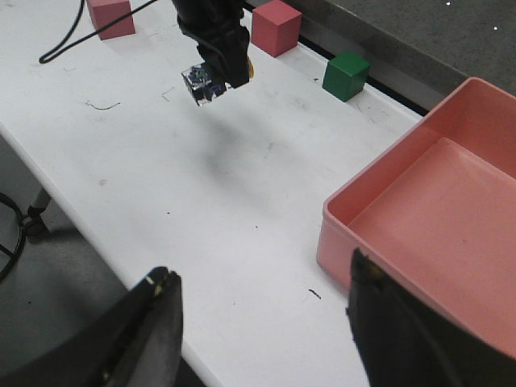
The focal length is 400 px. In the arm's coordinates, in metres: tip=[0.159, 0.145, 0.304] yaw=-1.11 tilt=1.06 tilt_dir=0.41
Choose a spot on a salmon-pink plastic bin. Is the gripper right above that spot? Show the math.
Salmon-pink plastic bin: at (429, 210)
Where the gripper would land: below the image
Error right in the image ~ 0.236 m
Error up in the image ~ 0.247 m
Image right, in the arm's axes = (cos(yaw), sin(yaw)) = (cos(-1.11), sin(-1.11)) = (0.445, -0.896)
Image up, in the arm's axes = (-sin(yaw), cos(yaw)) = (0.896, 0.445)
Move = error right * image right + error up * image up = 0.236 * (0.445, -0.896) + 0.247 * (0.896, 0.445) = (0.326, -0.102) m
Goal = tip + move = (0.159, 0.145) + (0.326, -0.102) = (0.485, 0.043) m
Distance to move = sqrt(0.326**2 + (-0.102)**2) = 0.342 m
Lined up (within 0.02 m)? 0.342 >= 0.02, so no
